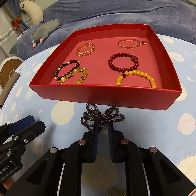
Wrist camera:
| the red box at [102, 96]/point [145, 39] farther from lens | point [145, 39] |
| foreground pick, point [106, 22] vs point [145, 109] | point [145, 109] |
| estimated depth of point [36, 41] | 0.76 metres |
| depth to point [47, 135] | 0.14 metres |
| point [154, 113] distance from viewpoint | 0.11 metres |
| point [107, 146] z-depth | 0.11 metres |
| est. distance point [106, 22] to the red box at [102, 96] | 0.74 metres |
